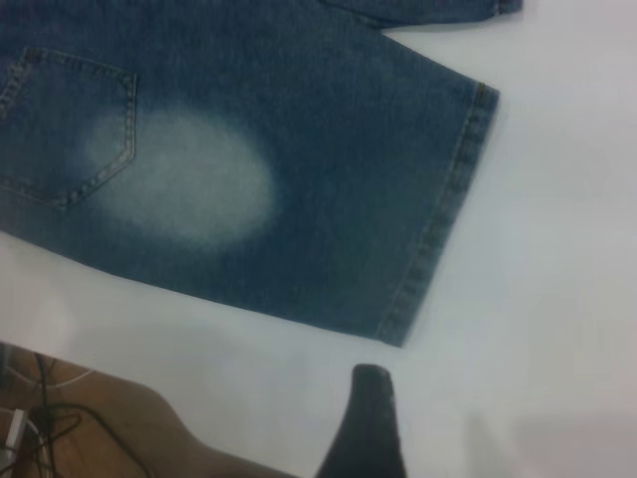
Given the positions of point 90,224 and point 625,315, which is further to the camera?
point 90,224

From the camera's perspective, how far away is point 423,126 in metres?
0.429

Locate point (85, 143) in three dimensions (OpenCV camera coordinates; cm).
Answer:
(-17.9, -7.9, 48.0)

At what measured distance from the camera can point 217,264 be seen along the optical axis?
0.442 m

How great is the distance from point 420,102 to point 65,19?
30.2cm

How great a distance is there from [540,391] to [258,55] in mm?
316

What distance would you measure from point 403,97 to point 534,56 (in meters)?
0.093

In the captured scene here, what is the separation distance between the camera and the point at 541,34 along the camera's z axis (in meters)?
0.426

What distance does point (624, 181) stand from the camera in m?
0.390

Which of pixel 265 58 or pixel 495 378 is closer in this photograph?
pixel 495 378

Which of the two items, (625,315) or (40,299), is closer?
(625,315)

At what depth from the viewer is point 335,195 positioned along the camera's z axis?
433 mm

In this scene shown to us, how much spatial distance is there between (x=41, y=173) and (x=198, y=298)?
0.552ft

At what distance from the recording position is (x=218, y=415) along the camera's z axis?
0.415m

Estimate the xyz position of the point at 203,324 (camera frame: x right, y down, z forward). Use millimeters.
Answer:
(-78, 57, 433)

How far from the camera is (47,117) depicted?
0.489 m

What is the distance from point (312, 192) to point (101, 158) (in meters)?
0.172

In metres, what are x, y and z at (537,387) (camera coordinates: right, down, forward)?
(0.137, 0.088, 0.373)

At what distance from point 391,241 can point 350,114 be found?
10.2 centimetres

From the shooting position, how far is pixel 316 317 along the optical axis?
41.5cm

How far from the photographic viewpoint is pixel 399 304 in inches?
15.88
